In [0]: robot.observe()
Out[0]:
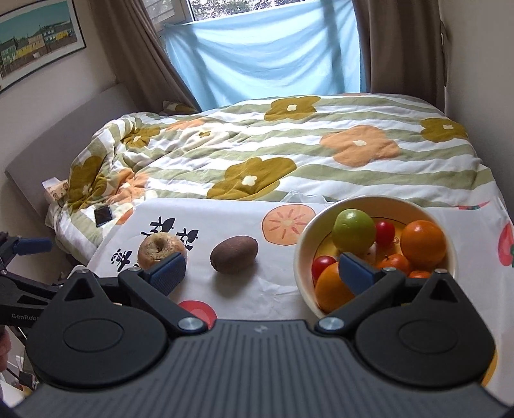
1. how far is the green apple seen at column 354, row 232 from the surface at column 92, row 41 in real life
They're about 202.4 cm apart.
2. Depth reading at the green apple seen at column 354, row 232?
26.4 cm.
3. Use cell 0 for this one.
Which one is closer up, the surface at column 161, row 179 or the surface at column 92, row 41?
The surface at column 161, row 179, it seems.
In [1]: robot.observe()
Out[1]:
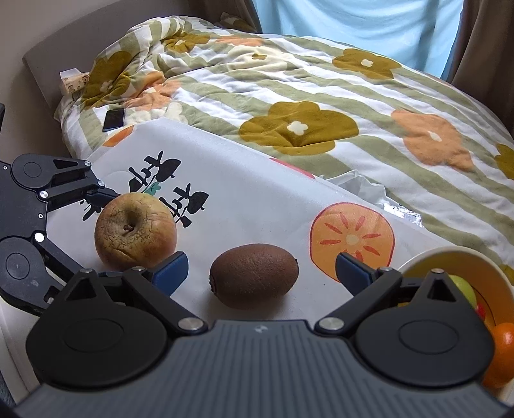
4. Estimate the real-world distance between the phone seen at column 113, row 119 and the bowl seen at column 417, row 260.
Somewhere around 93.3 cm.
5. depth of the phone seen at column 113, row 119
It's about 72.5 cm away.
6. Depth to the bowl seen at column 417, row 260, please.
The bowl seen at column 417, row 260 sits about 15.4 cm away.
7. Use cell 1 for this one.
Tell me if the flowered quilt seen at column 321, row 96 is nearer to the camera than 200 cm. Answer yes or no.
Yes
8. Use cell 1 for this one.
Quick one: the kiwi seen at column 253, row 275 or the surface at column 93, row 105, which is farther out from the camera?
The surface at column 93, row 105 is further.
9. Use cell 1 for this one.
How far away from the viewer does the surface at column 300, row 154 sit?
I'd estimate 52.1 cm.
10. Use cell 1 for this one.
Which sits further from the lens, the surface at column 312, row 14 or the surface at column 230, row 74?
The surface at column 312, row 14 is more distant.
